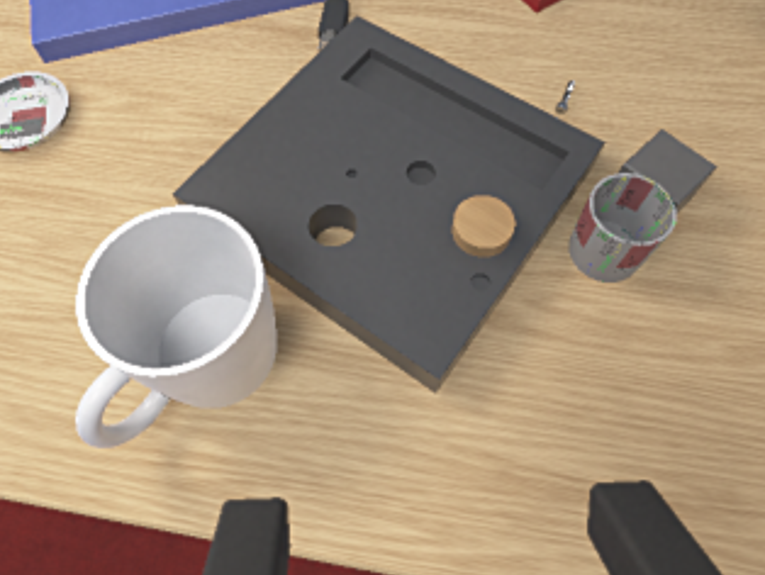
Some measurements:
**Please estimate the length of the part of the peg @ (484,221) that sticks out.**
1.0 cm

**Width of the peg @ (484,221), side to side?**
3.1 cm

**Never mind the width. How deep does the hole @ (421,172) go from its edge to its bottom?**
0.7 cm

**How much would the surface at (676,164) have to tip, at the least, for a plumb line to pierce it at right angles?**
0 degrees

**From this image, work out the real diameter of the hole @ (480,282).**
1.0 cm

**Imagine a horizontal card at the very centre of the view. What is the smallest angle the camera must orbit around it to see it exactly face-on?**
24 degrees

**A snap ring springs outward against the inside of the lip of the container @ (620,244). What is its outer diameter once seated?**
3.9 cm

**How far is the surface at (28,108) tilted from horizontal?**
0 degrees

